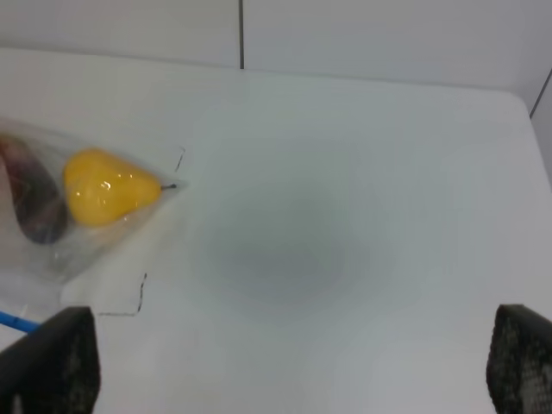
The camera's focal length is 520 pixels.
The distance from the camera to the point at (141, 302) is 18.6 inches.
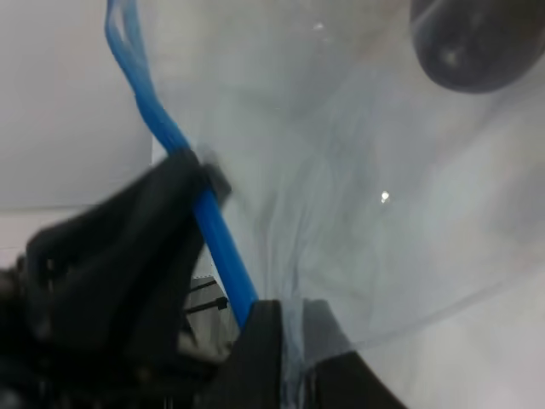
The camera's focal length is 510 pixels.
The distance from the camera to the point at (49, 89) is 29.8 inches.
